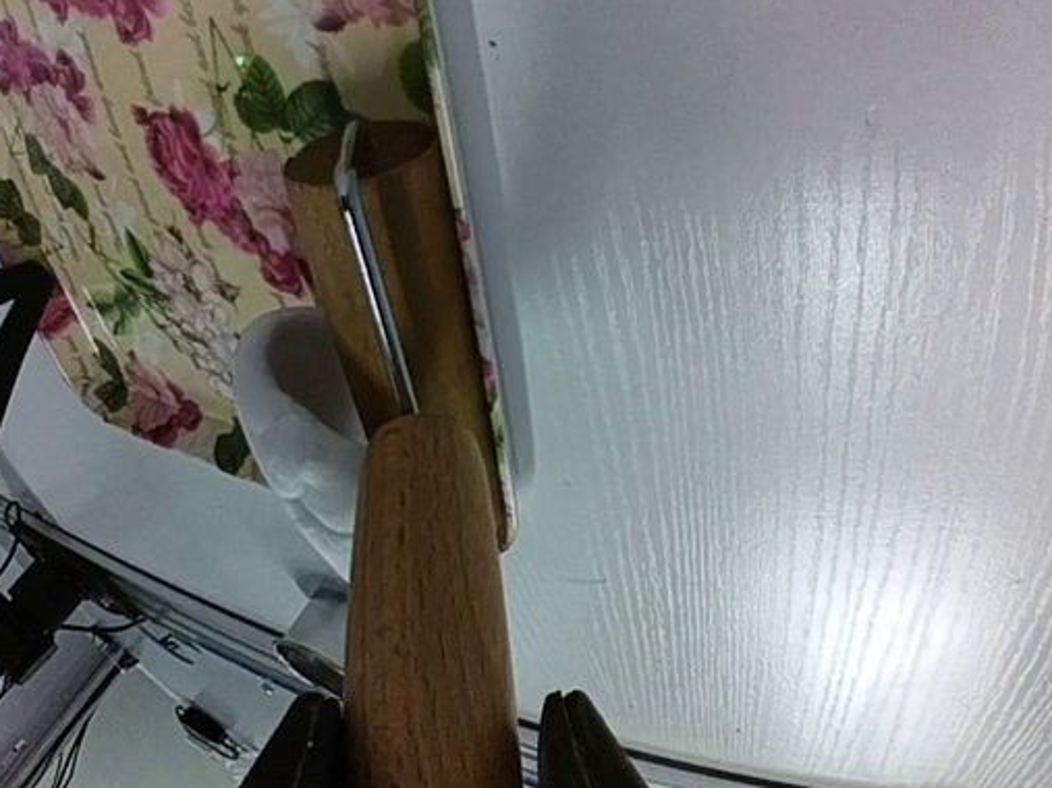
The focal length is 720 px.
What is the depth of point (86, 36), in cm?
16.1
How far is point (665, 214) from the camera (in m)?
0.126
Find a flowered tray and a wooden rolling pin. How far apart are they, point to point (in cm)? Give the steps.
Flowered tray: at (131, 36), depth ≈ 15.3 cm
Wooden rolling pin: at (432, 710), depth ≈ 8.2 cm
Difference across the image ≈ 14.7 cm
Depth difference = 15.3 − 8.2 = 7.1 cm
Distance = √(difference across the image² + depth difference²) = √(14.7² + 7.1²) = 16.3 cm
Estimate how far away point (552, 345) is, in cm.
16.0
